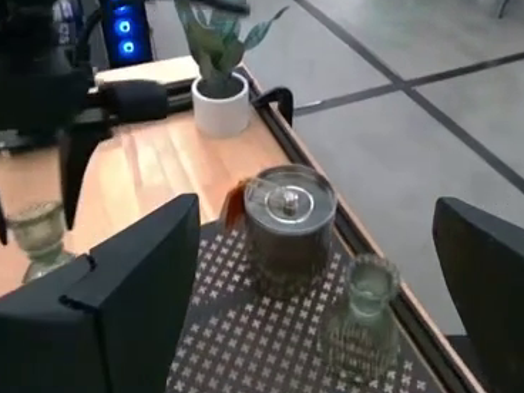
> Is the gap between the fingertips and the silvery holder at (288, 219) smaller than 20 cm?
no
